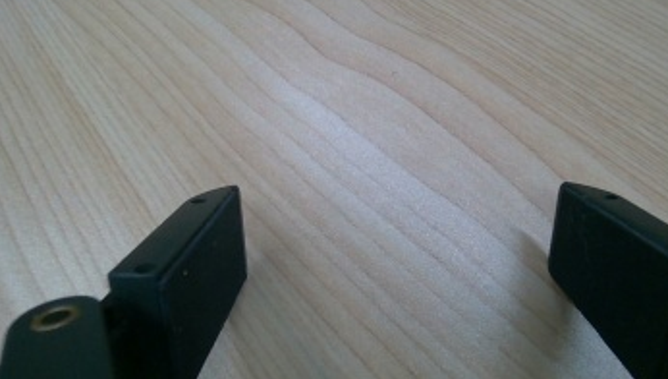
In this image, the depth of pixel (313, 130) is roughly 12.4 cm.
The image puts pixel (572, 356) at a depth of 9.1 cm.
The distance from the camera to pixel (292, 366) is 9.4 cm.
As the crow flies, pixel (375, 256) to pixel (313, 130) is 4.2 cm.
